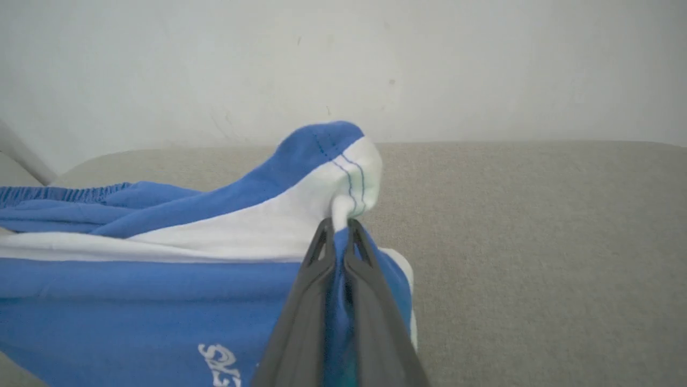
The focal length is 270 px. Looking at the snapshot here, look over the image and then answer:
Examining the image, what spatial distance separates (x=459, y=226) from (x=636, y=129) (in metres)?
0.492

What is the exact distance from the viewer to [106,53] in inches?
20.06

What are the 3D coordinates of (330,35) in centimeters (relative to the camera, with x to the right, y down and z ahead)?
(-2.3, -29.2, 43.2)

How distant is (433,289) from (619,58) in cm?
49.6

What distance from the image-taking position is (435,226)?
25.1 centimetres

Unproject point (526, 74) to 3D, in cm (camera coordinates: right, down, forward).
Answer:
(29.9, -22.7, 42.5)

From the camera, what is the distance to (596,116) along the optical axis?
1.473 feet

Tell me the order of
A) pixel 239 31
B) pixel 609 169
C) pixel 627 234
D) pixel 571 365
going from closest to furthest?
pixel 571 365 → pixel 627 234 → pixel 609 169 → pixel 239 31

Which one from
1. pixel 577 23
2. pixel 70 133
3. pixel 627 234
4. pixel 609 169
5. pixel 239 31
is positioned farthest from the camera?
pixel 70 133

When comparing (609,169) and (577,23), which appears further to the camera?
(577,23)

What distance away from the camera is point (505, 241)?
23.0 centimetres

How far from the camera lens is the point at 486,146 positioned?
345mm

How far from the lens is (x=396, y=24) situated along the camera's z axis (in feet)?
1.332

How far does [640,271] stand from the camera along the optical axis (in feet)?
0.642

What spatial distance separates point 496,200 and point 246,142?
541mm

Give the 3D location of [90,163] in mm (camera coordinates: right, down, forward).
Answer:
(-479, -94, 480)

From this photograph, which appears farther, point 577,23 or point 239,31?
point 239,31

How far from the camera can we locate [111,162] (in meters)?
0.464

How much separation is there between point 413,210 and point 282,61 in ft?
1.261

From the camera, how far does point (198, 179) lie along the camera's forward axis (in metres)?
0.361

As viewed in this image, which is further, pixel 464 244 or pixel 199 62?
pixel 199 62

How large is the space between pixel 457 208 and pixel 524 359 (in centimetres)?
14.0

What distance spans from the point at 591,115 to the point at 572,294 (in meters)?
0.439
